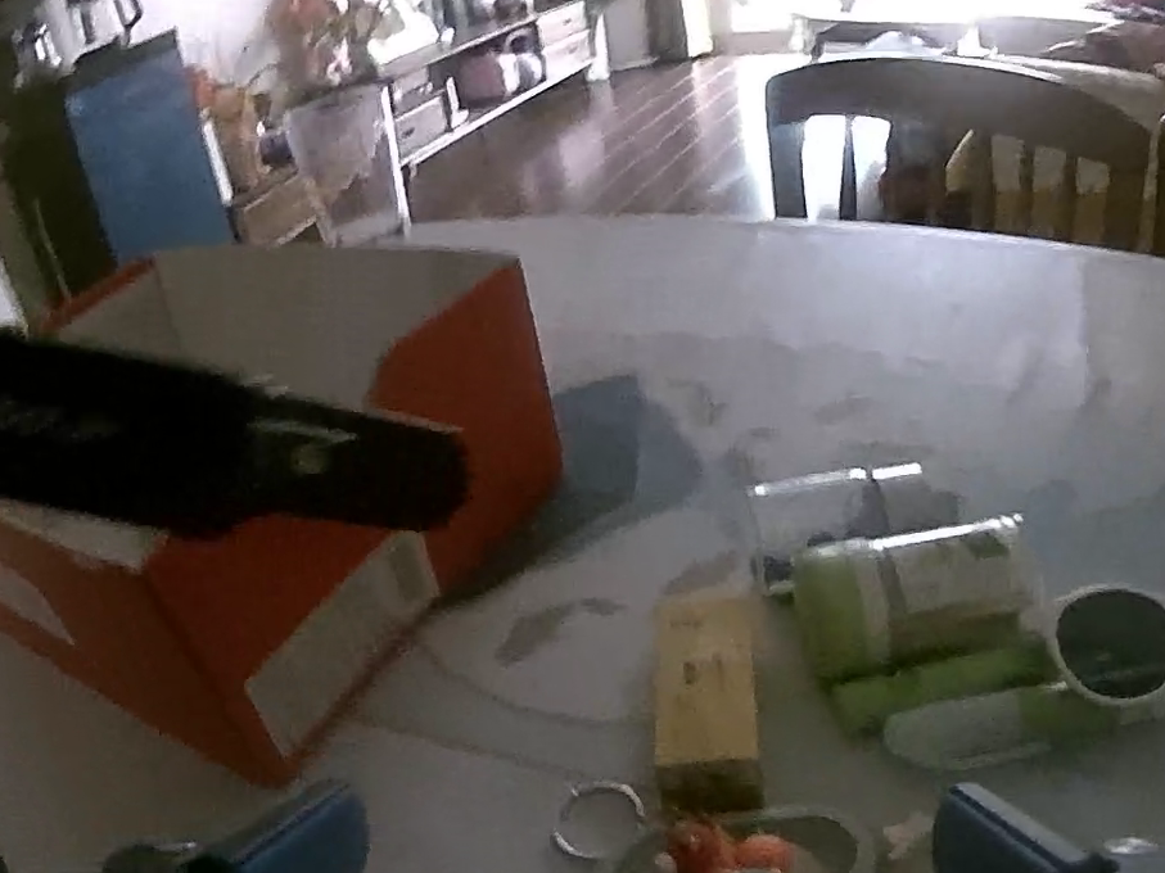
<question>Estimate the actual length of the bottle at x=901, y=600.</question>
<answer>84mm.</answer>
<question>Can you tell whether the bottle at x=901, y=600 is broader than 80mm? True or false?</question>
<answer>False.</answer>
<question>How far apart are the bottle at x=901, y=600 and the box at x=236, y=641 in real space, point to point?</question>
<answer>217mm.</answer>
